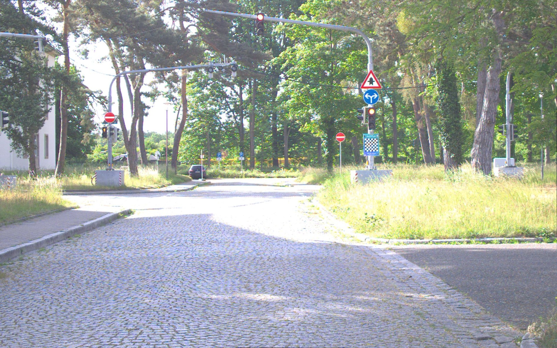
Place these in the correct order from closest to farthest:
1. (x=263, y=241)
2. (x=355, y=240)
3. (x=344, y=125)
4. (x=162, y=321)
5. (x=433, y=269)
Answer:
1. (x=162, y=321)
2. (x=433, y=269)
3. (x=263, y=241)
4. (x=355, y=240)
5. (x=344, y=125)

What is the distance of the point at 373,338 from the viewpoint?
8.66 m

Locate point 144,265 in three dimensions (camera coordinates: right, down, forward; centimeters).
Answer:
(-190, 136, 1435)

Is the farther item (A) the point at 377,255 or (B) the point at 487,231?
(B) the point at 487,231

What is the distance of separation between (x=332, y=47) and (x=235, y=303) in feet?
187

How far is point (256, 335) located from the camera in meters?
8.67

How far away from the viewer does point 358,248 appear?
58.1 feet

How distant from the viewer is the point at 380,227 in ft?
69.4

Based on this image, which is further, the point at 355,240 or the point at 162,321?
the point at 355,240

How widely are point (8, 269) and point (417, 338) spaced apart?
25.7ft

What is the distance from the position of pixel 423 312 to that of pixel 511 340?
174cm

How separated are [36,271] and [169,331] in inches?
225

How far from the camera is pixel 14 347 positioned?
8.22 m

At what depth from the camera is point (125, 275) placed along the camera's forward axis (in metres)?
13.2

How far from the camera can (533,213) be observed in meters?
20.0

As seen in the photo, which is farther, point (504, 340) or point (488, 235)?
point (488, 235)

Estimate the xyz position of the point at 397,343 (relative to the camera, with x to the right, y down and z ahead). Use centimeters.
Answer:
(102, 146, 841)

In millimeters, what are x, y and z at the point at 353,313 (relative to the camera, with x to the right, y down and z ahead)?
(771, 1434, 10020)

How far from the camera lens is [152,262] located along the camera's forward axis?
48.5ft

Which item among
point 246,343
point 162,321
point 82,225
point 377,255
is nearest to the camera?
point 246,343

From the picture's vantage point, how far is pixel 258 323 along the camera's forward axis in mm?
9251

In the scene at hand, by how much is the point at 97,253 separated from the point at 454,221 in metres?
7.11

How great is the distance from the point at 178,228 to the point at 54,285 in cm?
1005
